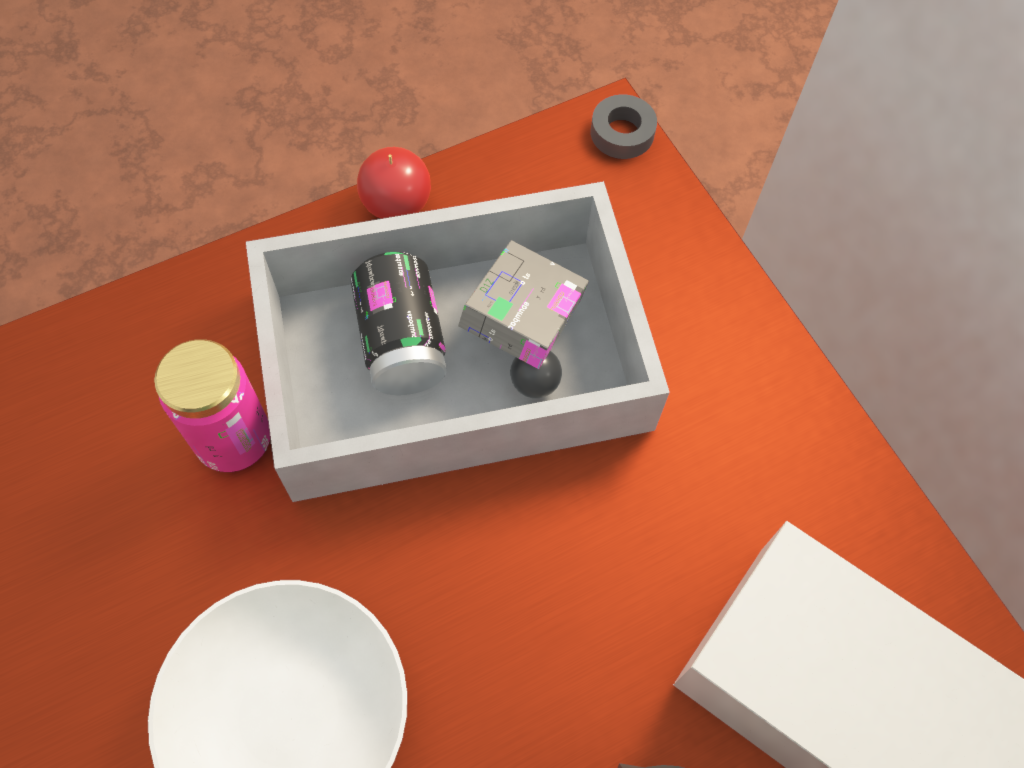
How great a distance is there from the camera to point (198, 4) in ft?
6.62

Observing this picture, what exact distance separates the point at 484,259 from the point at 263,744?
436mm

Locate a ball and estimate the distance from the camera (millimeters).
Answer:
[535,377], 819 millimeters

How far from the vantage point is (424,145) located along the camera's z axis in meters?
1.88

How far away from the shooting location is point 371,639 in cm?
74.1

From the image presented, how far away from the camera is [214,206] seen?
1.81 meters

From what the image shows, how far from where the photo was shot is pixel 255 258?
32.36 inches

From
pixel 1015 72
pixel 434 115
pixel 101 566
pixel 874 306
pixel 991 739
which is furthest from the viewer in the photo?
pixel 434 115

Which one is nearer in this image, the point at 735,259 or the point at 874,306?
the point at 735,259

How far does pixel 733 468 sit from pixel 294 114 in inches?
53.15

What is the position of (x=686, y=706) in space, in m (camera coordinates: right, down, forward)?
(0.128, 0.237, 0.753)

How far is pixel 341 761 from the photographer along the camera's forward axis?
725 millimetres

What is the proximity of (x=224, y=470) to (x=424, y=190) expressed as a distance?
29.5cm

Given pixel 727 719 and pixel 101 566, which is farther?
pixel 101 566

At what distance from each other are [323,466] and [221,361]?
0.351 feet

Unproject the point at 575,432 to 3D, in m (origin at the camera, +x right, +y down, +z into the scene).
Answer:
(0.050, 0.038, 0.811)

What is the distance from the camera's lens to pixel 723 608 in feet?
2.56

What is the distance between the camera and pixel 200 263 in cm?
90.6

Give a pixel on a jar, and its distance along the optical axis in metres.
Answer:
(213, 405), 0.718 metres
